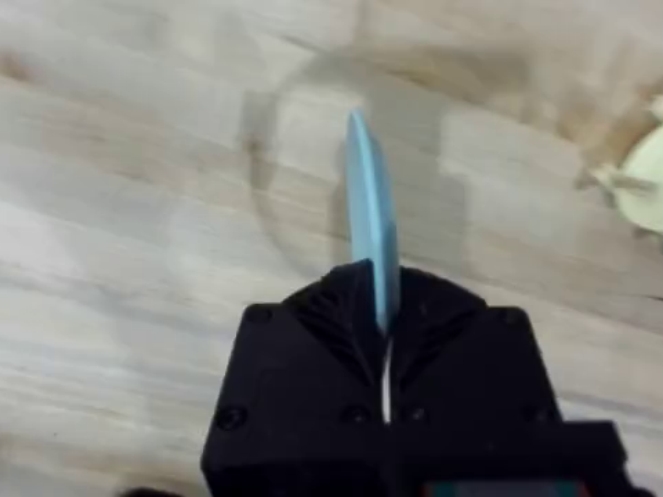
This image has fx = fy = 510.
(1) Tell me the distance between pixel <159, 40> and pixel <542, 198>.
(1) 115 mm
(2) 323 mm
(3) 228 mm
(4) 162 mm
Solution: 2
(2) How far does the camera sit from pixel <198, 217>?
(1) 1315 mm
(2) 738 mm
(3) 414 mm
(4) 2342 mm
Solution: 3
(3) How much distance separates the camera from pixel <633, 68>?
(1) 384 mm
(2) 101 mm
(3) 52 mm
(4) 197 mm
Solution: 1
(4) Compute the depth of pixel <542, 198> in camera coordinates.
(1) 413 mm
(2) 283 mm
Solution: 1
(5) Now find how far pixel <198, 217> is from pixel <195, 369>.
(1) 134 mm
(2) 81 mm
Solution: 1
